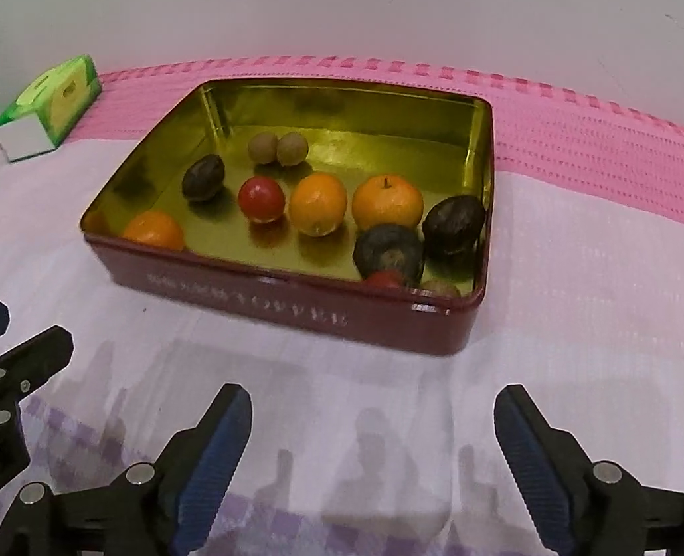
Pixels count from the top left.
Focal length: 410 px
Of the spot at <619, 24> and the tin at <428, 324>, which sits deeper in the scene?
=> Checking the spot at <619, 24> against the tin at <428, 324>, the farther from the camera turns out to be the spot at <619, 24>.
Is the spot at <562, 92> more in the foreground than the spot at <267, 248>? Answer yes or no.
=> No.
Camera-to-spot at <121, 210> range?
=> Relative to the camera, the spot at <121, 210> sits at a depth of 24.9 cm.
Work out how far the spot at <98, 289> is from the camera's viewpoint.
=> The estimated depth of the spot at <98, 289> from the camera is 24.4 cm.
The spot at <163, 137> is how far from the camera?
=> The camera is separated from the spot at <163, 137> by 27.3 cm.
